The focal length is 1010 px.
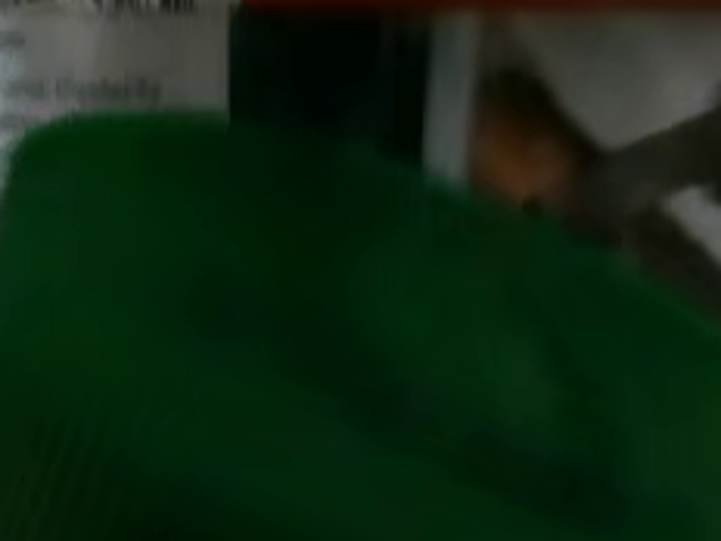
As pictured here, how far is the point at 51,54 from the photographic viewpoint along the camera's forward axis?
99 millimetres

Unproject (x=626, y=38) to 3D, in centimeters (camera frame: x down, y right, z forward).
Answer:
(-2.2, 2.4, 10.1)

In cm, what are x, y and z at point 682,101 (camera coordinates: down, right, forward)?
(-1.6, 3.1, 10.4)

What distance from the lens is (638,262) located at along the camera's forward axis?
0.110 metres

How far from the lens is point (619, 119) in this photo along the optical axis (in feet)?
0.342

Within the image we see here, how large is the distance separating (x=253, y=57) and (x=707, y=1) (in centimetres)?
4.1

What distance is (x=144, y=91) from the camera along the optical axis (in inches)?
4.00

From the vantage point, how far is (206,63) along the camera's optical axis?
0.100 meters

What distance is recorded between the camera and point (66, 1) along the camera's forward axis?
0.087m

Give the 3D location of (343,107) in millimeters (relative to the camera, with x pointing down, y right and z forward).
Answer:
(-16, -2, 103)

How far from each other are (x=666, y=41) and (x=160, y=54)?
4.8 centimetres

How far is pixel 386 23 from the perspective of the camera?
0.325 ft

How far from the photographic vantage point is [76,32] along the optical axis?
0.098 metres

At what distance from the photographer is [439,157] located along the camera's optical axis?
0.343ft
